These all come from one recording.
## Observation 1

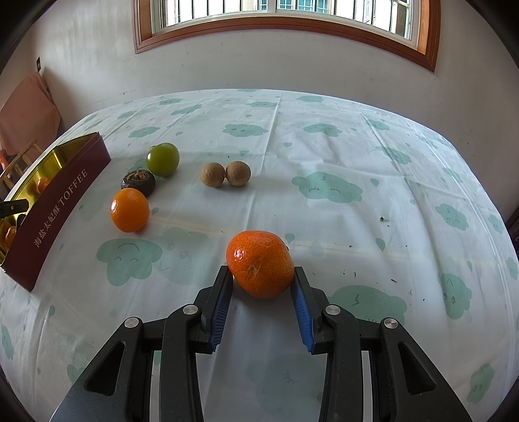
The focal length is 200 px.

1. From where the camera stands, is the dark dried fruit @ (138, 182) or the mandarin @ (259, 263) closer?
The mandarin.
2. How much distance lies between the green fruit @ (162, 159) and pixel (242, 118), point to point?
Approximately 6.7 in.
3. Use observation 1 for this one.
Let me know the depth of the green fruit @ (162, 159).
Approximately 6.9 in.
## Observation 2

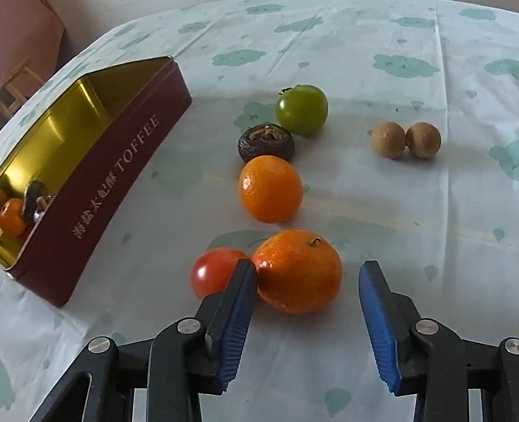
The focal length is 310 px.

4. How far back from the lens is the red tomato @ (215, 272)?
Approximately 5.4 in.
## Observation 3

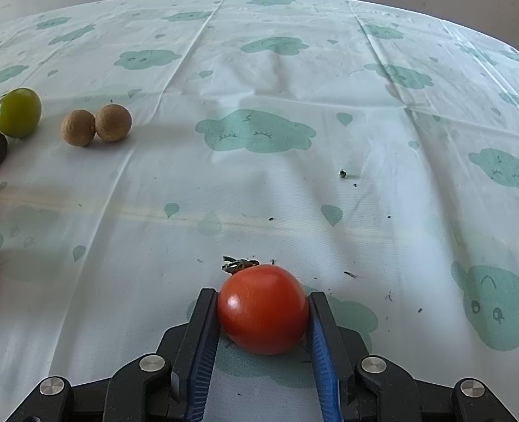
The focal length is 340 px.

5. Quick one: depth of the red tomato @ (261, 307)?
Approximately 3.9 in.
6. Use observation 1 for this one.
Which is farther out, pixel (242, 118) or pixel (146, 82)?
Pixel (146, 82).
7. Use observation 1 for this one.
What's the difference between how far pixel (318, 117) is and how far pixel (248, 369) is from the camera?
Approximately 8.5 in.
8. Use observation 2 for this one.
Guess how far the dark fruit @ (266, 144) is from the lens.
Approximately 7.5 in.
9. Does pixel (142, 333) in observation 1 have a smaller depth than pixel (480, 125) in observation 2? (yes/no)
Yes.
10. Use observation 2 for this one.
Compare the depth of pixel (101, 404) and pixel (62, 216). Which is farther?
Pixel (62, 216).
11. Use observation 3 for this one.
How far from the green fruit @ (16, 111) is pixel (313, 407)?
Approximately 9.4 in.
